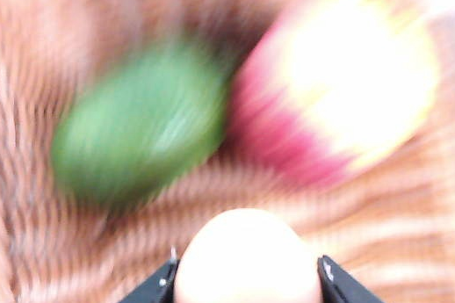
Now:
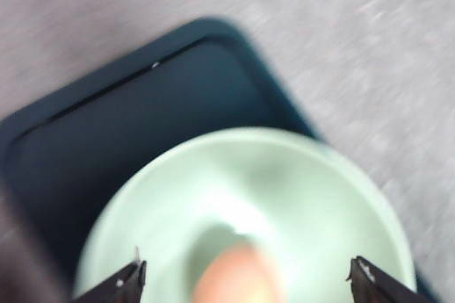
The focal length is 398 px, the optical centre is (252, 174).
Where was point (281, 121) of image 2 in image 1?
out of view
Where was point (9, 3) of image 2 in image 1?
out of view
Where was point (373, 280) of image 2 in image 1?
on the gripper
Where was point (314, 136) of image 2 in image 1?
out of view
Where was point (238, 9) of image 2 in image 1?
out of view
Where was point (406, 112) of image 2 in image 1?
out of view
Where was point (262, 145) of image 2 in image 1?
out of view
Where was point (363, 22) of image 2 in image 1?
out of view
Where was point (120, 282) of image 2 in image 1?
on the gripper
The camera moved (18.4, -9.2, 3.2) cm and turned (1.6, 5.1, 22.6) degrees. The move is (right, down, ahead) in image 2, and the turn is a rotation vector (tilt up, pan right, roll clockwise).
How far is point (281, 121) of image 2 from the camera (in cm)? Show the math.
Match in image 1: out of view, so can't triangulate
Depth by eye ≈ 24.2 cm
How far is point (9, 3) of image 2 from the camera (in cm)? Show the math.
Match in image 1: out of view, so can't triangulate
Depth by eye ≈ 23.7 cm
